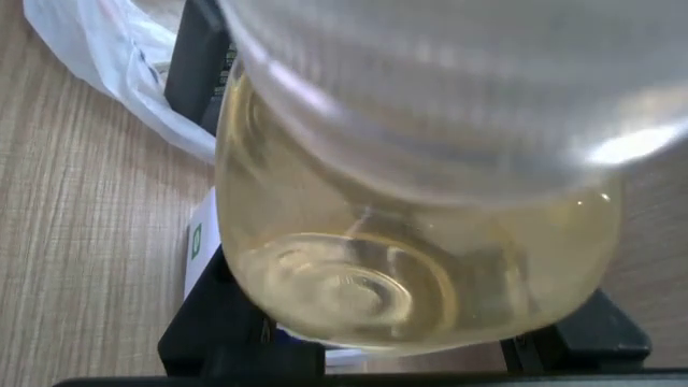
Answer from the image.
**Give the depth of point (129, 327) relative to the camera. (in mm) A rough figure will do.**
About 170 millimeters

**Give the depth of point (153, 221) relative to the camera. (in mm) A rough figure will do.**
About 201 millimeters

**Give the depth of point (31, 81) relative to the camera. (in mm) A rough figure will do.**
About 202 millimeters

**Give the depth of point (186, 166) relative to the camera. (in mm) A rough figure will do.**
About 229 millimeters

**Give the depth of point (16, 247) relative to the camera. (in mm) A rough figure will do.**
About 162 millimeters

**Give the depth of point (96, 361) relative to the camera. (in mm) A rough figure will do.**
About 158 millimeters

**For this image, determine the depth of point (52, 32). (in mm) A rough figure will do.**
About 219 millimeters

